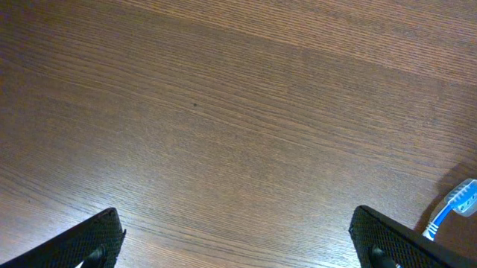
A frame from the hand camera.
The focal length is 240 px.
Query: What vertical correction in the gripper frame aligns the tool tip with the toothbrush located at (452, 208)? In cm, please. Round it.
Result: 11 cm down
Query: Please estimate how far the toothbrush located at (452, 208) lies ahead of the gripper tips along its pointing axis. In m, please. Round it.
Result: 0.12 m
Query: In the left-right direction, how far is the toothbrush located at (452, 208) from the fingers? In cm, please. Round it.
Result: 23 cm right
